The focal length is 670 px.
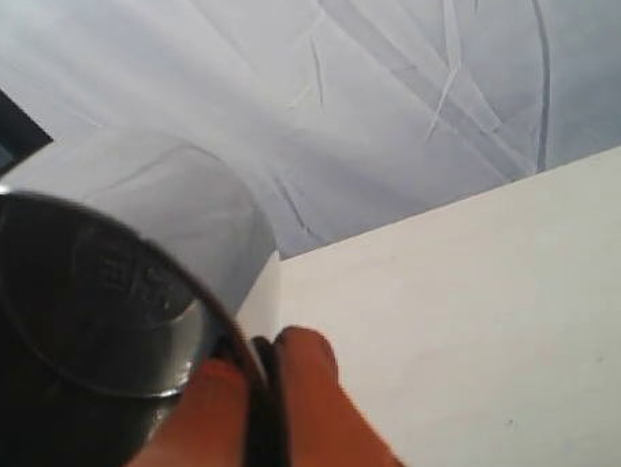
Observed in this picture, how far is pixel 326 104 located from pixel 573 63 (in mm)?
217

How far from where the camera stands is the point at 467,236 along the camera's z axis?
515 millimetres

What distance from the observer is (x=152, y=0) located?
62.6 centimetres

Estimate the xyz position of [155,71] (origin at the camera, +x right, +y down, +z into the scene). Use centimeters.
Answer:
(-16.0, -16.7, 68.4)

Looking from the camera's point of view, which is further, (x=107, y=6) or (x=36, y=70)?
(x=36, y=70)

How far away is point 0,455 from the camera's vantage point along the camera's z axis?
0.145 metres

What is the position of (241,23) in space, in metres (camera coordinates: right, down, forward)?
(-0.064, -0.193, 0.613)

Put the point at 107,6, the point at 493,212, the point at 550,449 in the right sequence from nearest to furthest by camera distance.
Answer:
1. the point at 550,449
2. the point at 493,212
3. the point at 107,6

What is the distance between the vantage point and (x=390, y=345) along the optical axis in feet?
1.583

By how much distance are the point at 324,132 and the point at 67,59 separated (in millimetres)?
293

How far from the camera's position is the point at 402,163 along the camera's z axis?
2.175 feet

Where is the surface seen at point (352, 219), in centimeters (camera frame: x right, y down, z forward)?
(4.5, -1.5, 73.8)

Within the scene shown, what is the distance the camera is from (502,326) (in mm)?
434

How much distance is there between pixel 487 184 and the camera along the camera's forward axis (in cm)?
64.8

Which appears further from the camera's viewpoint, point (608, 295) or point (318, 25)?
point (318, 25)

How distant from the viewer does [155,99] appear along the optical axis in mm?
709

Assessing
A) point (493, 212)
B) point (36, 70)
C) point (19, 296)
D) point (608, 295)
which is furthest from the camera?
point (36, 70)

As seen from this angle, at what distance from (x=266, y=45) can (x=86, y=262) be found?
0.499 meters

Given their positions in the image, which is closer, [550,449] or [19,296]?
[19,296]

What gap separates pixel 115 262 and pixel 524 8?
461 mm

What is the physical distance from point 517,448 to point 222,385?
0.314 meters

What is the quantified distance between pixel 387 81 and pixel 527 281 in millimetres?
240

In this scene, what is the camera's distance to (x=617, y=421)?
0.348 m
